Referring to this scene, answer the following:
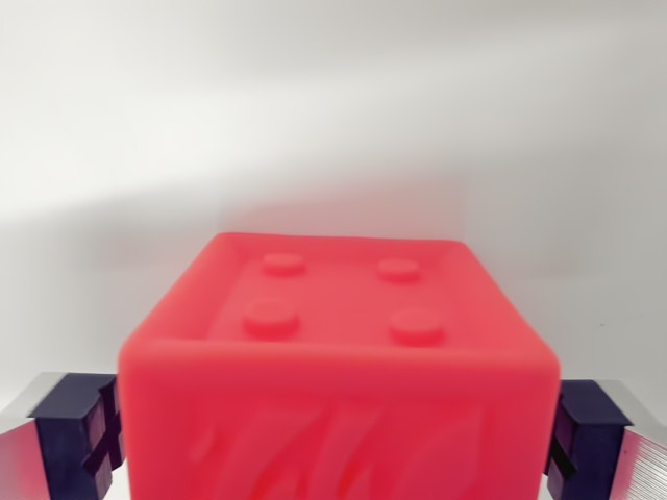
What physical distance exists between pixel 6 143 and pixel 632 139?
12.8cm

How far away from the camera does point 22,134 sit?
0.357 feet

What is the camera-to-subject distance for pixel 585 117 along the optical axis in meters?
0.107

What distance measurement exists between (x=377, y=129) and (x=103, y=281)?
0.069m

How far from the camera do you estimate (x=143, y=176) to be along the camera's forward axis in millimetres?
111

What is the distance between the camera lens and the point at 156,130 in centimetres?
10.8

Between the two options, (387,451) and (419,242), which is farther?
(419,242)

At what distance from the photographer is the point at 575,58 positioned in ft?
0.340

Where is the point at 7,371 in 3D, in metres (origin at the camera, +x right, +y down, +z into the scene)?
(-0.078, 0.028, 0.125)

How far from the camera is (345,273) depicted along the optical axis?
9.3 centimetres

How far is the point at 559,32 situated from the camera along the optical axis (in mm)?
102

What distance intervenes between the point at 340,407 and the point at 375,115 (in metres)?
0.062

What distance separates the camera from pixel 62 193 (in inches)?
4.42

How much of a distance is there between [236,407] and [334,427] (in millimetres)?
13

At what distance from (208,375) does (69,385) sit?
0.143 feet

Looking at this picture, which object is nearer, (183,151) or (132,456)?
(132,456)

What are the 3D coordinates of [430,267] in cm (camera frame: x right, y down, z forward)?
(1.7, 0.3, 9.8)

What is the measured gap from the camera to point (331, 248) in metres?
0.105

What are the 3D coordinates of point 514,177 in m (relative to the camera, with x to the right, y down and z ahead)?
(0.036, -0.015, 0.110)

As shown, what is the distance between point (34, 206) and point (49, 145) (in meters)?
0.014

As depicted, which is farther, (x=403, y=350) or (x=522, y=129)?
(x=522, y=129)
